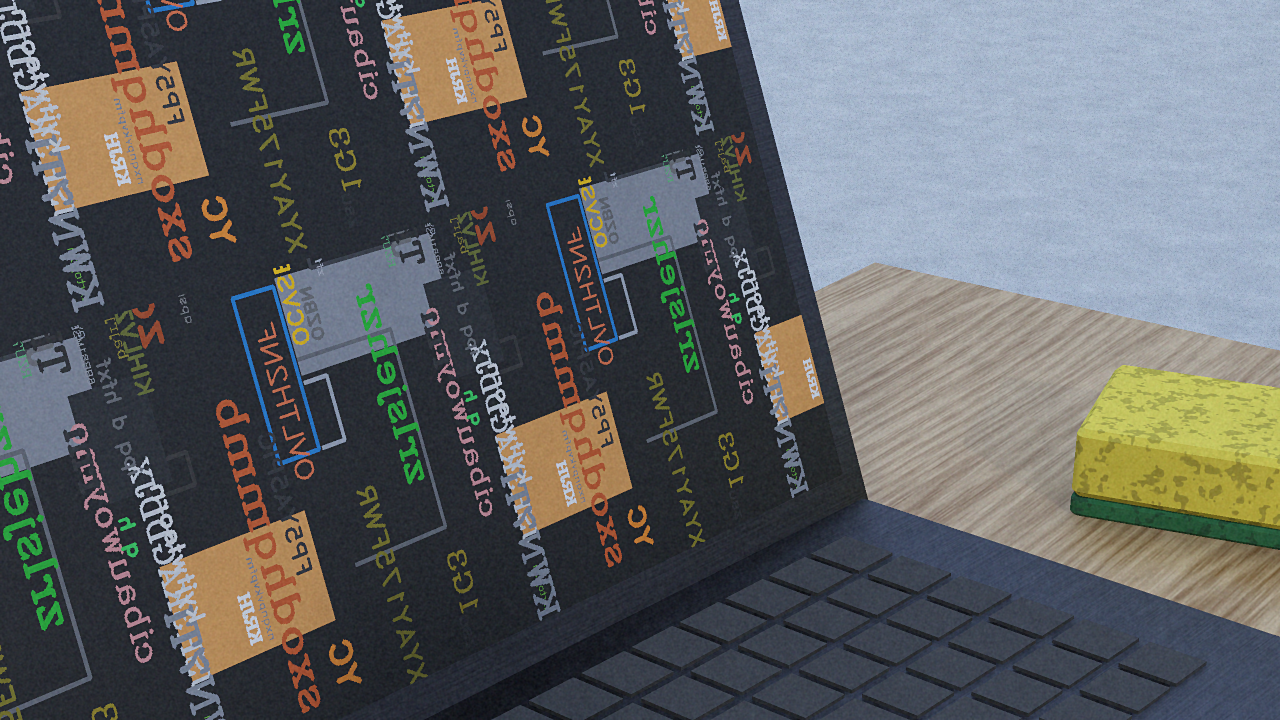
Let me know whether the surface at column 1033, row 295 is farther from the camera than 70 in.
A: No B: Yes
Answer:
B: Yes
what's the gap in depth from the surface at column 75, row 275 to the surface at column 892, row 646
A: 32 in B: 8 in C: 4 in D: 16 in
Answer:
C: 4 in
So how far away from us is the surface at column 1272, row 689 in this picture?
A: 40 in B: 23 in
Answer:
B: 23 in
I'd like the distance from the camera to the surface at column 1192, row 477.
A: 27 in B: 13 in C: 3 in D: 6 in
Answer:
A: 27 in
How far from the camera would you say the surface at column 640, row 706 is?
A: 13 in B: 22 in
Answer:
B: 22 in
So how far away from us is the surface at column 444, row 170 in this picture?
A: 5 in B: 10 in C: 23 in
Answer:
C: 23 in
